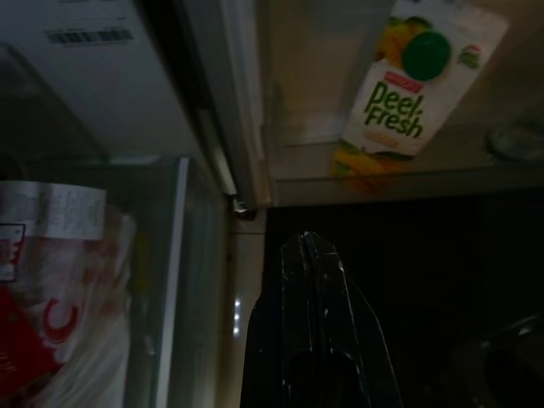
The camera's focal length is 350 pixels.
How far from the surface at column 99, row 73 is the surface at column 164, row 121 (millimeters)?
About 82 millimetres.
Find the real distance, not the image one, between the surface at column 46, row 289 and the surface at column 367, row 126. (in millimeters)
About 323 millimetres, straight-line.
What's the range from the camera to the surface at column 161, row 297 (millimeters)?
Roughly 393 millimetres from the viewpoint.
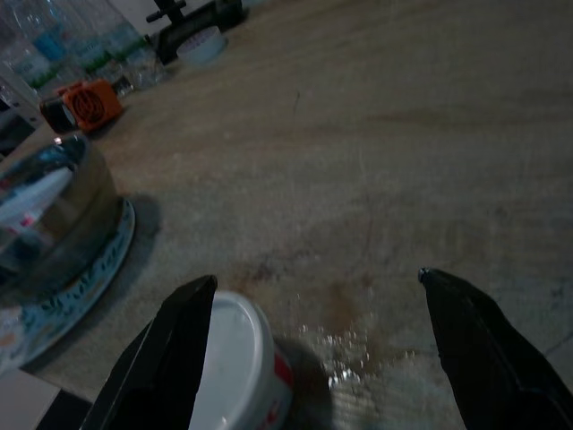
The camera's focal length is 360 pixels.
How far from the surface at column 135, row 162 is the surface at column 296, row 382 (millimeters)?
About 344 millimetres.
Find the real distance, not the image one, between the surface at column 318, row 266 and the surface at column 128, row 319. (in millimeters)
About 146 millimetres, straight-line.
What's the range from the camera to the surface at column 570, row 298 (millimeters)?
Roughly 149 millimetres from the viewpoint.
